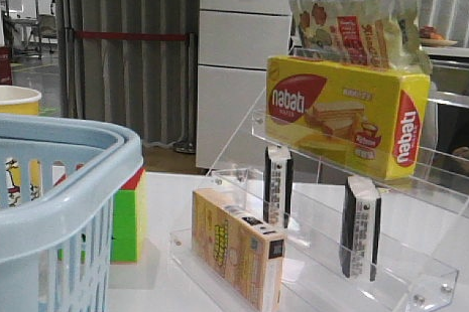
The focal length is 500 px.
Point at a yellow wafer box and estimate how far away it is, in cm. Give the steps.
Position in the image: (353, 115)
Edges: (337, 162), (350, 64)
Size in the image = sqrt((350 - 337)^2 + (162 - 64)^2) = 99 px
Physical size: about 9.2 cm
Distance from the camera = focal length * physical size / size in the image = 500 * 9.2 / 99 = 46.5 cm
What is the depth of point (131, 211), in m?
0.553
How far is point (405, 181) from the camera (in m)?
0.450
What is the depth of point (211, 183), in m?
0.595
